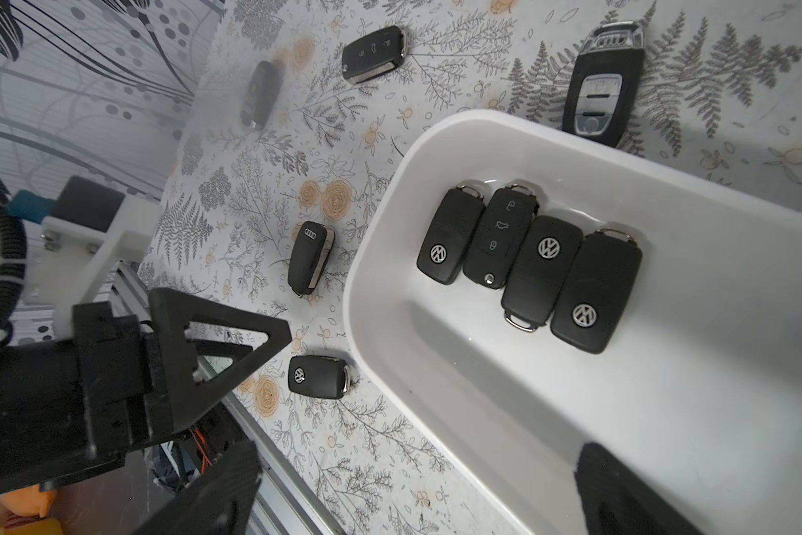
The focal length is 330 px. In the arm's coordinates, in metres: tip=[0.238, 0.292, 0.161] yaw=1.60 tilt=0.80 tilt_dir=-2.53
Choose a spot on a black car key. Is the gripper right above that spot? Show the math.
Black car key: at (600, 280)
Going straight down, the gripper lands at: (525, 394)
Gap right in the image ≈ 0.049 m
Gap up in the image ≈ 0.065 m
Image right, in the arm's axes = (cos(yaw), sin(yaw)) = (cos(1.60), sin(1.60)) = (-0.029, 1.000)
Image up, in the arm's axes = (-sin(yaw), cos(yaw)) = (-1.000, -0.029)
Move = gap right * image right + gap up * image up = 0.049 * (-0.029, 1.000) + 0.065 * (-1.000, -0.029) = (-0.066, 0.047) m
Target = tip + move = (0.238, 0.292) + (-0.066, 0.047) = (0.172, 0.339) m
Distance to move = sqrt((-0.066)^2 + 0.047^2) = 0.081 m
Lined up (within 0.02 m)? 0.081 >= 0.02, so no
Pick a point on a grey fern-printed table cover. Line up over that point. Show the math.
Grey fern-printed table cover: at (763, 105)
Going straight down, the gripper lands at: (525, 394)
Gap right in the image ≈ 0.132 m
Gap up in the image ≈ 0.149 m
Image right, in the arm's axes = (cos(yaw), sin(yaw)) = (cos(1.60), sin(1.60)) = (-0.029, 1.000)
Image up, in the arm's axes = (-sin(yaw), cos(yaw)) = (-1.000, -0.029)
Move = gap right * image right + gap up * image up = 0.132 * (-0.029, 1.000) + 0.149 * (-1.000, -0.029) = (-0.153, 0.128) m
Target = tip + move = (0.238, 0.292) + (-0.153, 0.128) = (0.085, 0.420) m
Distance to move = sqrt((-0.153)^2 + 0.128^2) = 0.199 m
Lined up already (within 0.02 m)? 0.199 >= 0.02, so no
